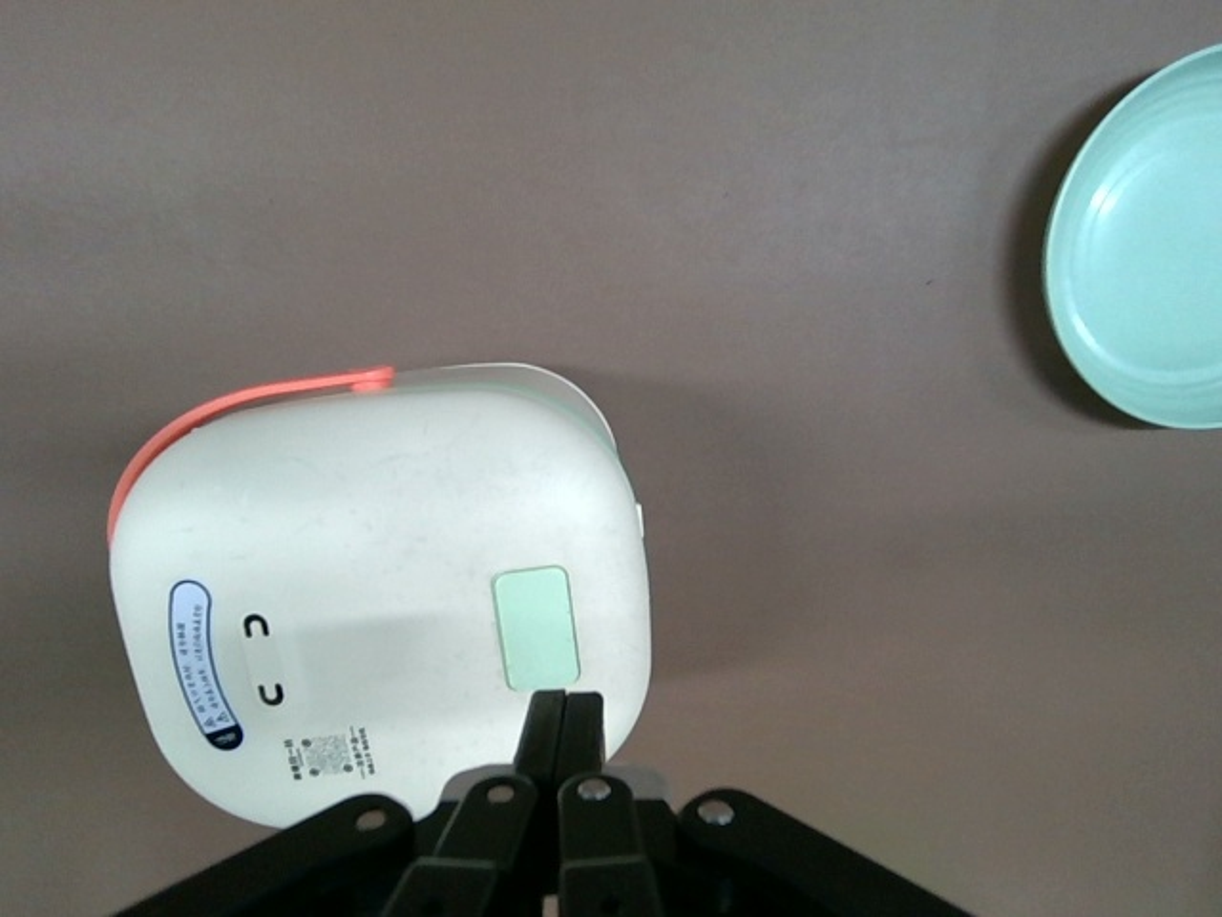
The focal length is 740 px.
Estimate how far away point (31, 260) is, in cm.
38.5
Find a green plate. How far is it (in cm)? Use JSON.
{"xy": [1148, 239], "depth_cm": 39.9}
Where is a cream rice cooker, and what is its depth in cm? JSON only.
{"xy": [363, 614], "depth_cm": 24.3}
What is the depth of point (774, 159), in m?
0.391
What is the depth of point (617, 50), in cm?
37.7
